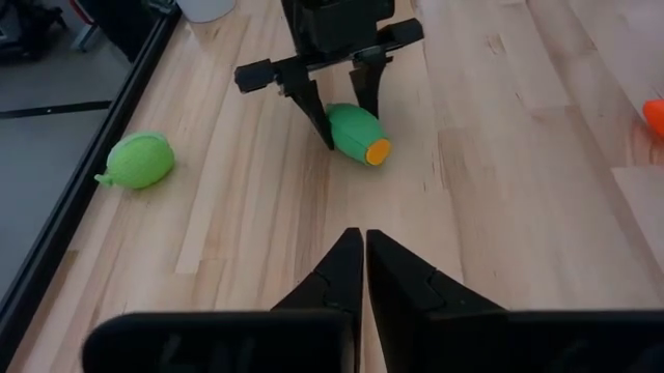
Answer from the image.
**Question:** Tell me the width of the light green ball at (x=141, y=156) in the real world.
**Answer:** approx. 5.6cm

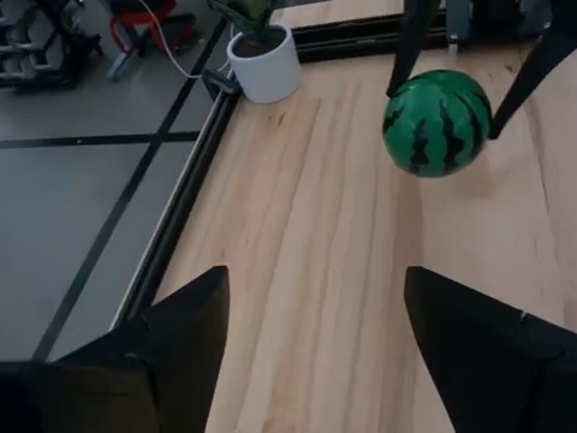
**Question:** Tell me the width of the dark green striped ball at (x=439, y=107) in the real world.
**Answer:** approx. 5.4cm

